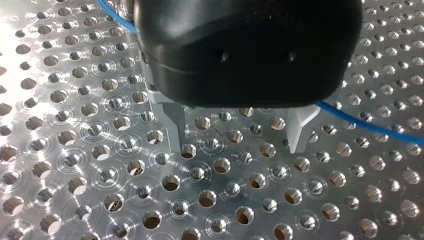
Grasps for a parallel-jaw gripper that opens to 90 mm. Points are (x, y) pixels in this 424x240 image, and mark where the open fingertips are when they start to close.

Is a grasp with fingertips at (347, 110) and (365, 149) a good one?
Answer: Yes

